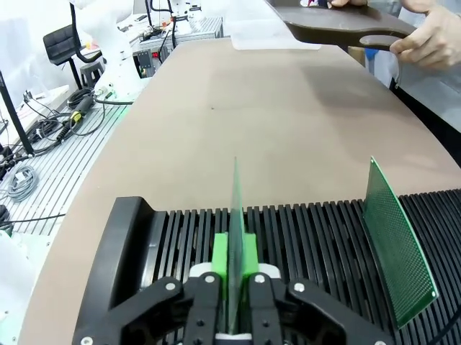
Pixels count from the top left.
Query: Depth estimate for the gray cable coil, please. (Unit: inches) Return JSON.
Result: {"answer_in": 21.0}
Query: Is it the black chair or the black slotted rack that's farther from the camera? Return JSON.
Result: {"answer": "black chair"}
